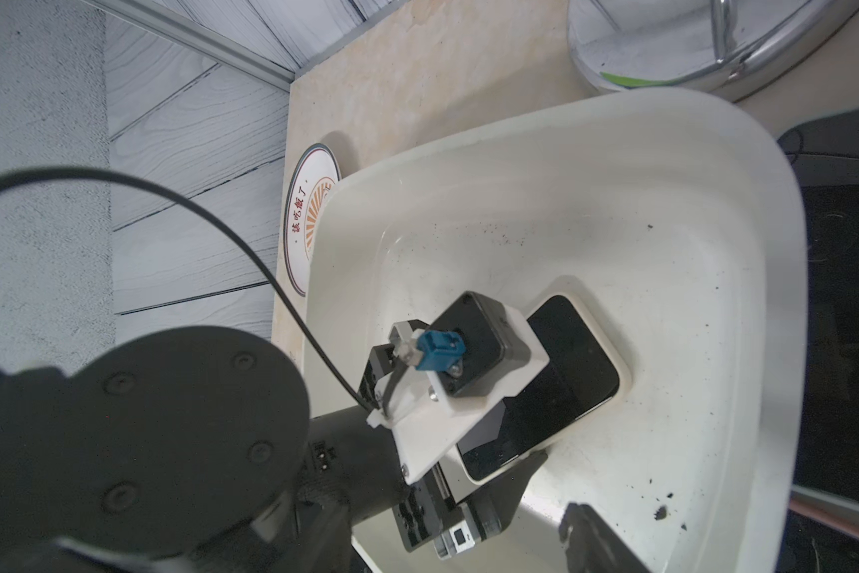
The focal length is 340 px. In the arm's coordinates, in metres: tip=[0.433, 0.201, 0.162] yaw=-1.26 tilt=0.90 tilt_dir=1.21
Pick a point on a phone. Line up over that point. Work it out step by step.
Phone: at (569, 373)
Spot straight below the gripper: (632, 418)
Error right in the image: about -0.029 m
Error up in the image: about 0.023 m
Image right, in the arm's axes = (cos(yaw), sin(yaw)) = (cos(-1.26), sin(-1.26)) = (0.306, -0.952)
Image up, in the arm's axes = (-sin(yaw), cos(yaw)) = (0.952, 0.306)
Move = error right * image right + error up * image up = -0.029 * (0.306, -0.952) + 0.023 * (0.952, 0.306) = (0.013, 0.035) m
Goal = tip + move = (0.433, 0.201) + (0.013, 0.035) = (0.446, 0.236) m
Length of the move = sqrt(0.013^2 + 0.035^2) = 0.037 m
Already lined up (within 0.02 m)? 0.037 >= 0.02, so no
